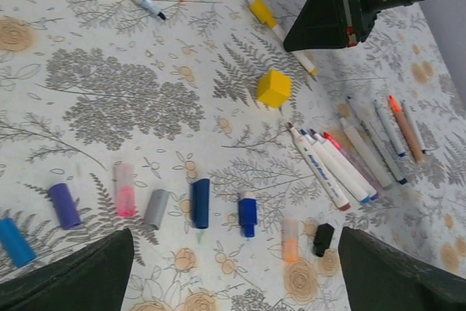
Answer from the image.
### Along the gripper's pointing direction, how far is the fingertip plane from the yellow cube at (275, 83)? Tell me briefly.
Approx. 23.9 cm.

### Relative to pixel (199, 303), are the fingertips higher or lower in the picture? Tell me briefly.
The fingertips are higher in the picture.

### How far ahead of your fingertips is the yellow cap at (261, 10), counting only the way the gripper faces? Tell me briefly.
Close to 35.1 cm.

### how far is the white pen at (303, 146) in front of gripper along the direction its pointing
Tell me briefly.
Around 20.3 cm forward.

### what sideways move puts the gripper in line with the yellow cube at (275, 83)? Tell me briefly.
Probably 3.7 cm to the right.

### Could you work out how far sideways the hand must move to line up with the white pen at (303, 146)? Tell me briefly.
Around 6.8 cm to the right.

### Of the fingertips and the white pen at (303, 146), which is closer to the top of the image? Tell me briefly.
The white pen at (303, 146) is nearer the top of the image than the fingertips.

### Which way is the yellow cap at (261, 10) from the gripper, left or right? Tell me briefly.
Hmm, right.

